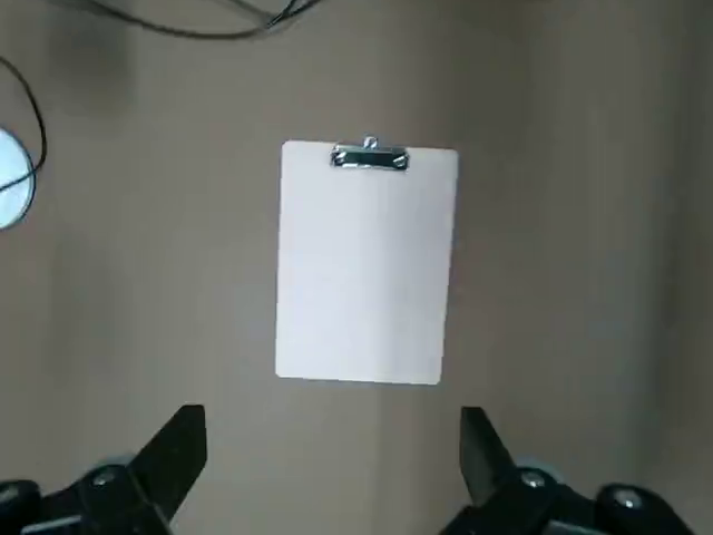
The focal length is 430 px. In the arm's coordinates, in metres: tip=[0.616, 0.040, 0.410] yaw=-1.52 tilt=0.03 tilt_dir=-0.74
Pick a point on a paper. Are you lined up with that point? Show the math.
Paper: pixel (364, 233)
Going straight down, the gripper lands at: (349, 280)
Gap right in the image ≈ 0.019 m
Gap up in the image ≈ 0.060 m
Image right, in the arm's axes = (cos(yaw), sin(yaw)) = (cos(-1.52), sin(-1.52)) = (0.051, -0.999)
Image up, in the arm's axes = (-sin(yaw), cos(yaw)) = (0.999, 0.051)
Move = gap right × image right + gap up × image up = 0.019 × (0.051, -0.999) + 0.060 × (0.999, 0.051) = (0.061, -0.016) m
Target = tip + move = (0.616, 0.040) + (0.061, -0.016) = (0.677, 0.024) m
Length of the move = √(0.061² + (-0.016)²) = 0.063 m
Lined up (within 0.02 m)? 0.063 ≥ 0.02, so no
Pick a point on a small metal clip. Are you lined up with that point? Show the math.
Small metal clip: pixel (368, 156)
Going straight down, the gripper lands at: (349, 280)
Gap right in the image ≈ 0.024 m
Gap up in the image ≈ 0.157 m
Image right, in the arm's axes = (cos(yaw), sin(yaw)) = (cos(-1.52), sin(-1.52)) = (0.051, -0.999)
Image up, in the arm's axes = (-sin(yaw), cos(yaw)) = (0.999, 0.051)
Move = gap right × image right + gap up × image up = 0.024 × (0.051, -0.999) + 0.157 × (0.999, 0.051) = (0.158, -0.016) m
Target = tip + move = (0.616, 0.040) + (0.158, -0.016) = (0.774, 0.024) m
Length of the move = √(0.158² + (-0.016)²) = 0.159 m
Lined up (within 0.02 m)? 0.159 ≥ 0.02, so no
